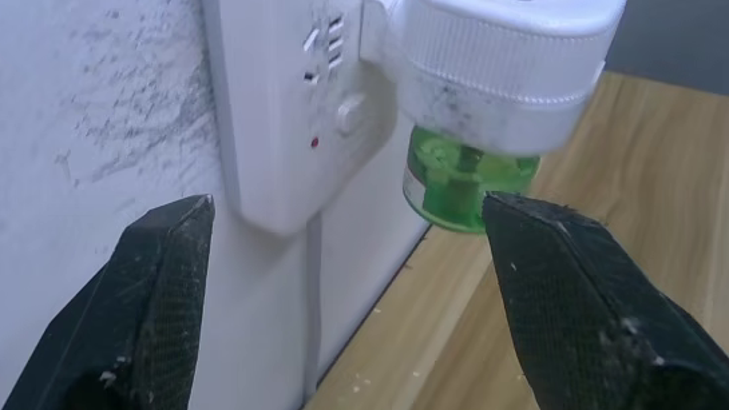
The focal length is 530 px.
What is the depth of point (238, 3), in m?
0.13
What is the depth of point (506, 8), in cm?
12.1
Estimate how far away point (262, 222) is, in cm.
17.4
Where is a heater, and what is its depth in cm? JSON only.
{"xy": [507, 40], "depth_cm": 12.1}
